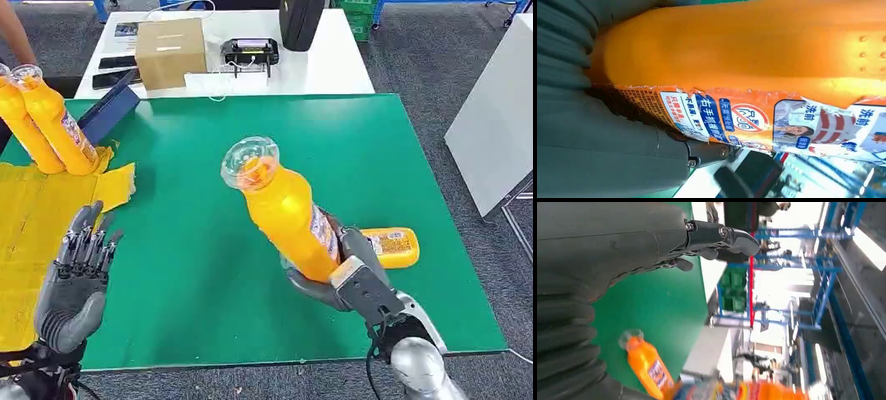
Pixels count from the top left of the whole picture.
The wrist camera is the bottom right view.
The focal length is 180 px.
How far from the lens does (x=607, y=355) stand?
443mm

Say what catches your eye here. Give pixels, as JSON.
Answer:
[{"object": "held bottle", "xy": [647, 365]}]

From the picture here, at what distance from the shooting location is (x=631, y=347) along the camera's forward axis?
0.468 metres

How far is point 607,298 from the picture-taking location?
433 mm
